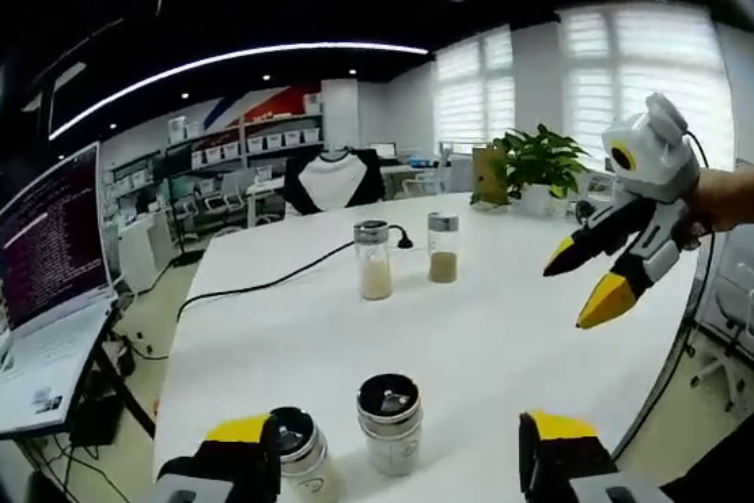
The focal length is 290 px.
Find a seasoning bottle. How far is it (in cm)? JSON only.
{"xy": [442, 223], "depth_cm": 48.2}
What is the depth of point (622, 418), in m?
0.228
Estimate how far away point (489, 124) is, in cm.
297.6
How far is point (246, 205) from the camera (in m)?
3.613
